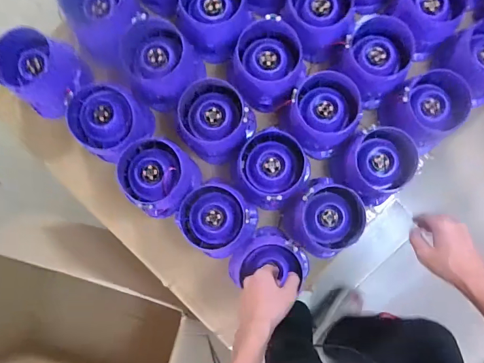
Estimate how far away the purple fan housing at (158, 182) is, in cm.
69.3
